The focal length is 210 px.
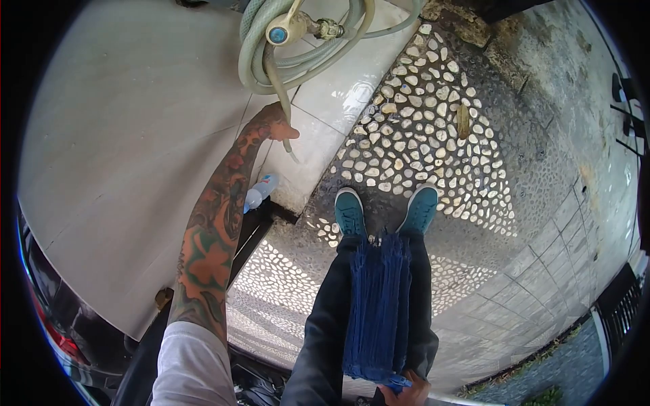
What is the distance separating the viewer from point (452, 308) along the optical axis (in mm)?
973

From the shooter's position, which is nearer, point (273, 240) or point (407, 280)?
point (407, 280)

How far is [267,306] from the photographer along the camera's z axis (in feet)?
4.095

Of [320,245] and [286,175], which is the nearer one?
[286,175]

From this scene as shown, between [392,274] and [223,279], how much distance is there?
1.199ft

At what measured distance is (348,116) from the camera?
65.6cm

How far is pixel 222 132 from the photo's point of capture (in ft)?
1.214

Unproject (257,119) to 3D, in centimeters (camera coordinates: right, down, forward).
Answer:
(-14.4, -15.1, 33.4)

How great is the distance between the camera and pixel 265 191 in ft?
2.372

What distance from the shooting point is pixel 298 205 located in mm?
861

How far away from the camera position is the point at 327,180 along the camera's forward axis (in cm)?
73.5

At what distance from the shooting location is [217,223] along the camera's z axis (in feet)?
0.772

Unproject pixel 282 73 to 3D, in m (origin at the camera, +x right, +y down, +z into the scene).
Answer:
(-0.097, -0.232, 0.310)

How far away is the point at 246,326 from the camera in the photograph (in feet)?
5.030

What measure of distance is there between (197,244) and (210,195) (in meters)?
0.070

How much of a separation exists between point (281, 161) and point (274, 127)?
1.396 feet

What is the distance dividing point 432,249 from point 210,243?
815mm

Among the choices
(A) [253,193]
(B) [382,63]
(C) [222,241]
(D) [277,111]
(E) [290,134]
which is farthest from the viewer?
(A) [253,193]

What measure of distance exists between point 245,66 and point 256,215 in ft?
2.133

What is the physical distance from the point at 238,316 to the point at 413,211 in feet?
5.468

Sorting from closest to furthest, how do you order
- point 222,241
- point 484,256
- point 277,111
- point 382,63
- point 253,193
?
point 222,241
point 277,111
point 382,63
point 253,193
point 484,256

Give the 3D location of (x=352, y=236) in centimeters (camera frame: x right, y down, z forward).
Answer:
(5.5, 11.6, 71.2)

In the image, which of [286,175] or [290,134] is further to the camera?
[286,175]
